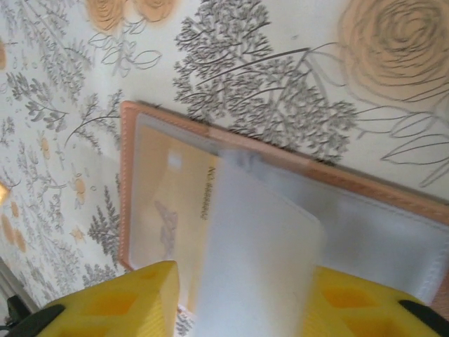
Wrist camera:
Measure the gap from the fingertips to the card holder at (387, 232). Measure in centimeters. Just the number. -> 5.2
